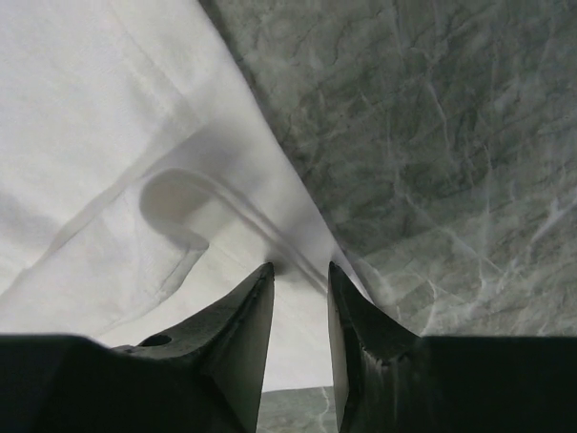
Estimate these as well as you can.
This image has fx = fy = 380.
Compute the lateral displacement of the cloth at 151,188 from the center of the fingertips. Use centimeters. It's 5.1 cm to the left.
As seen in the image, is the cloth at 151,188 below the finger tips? No.
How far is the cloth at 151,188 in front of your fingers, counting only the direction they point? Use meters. 0.011 m forward.
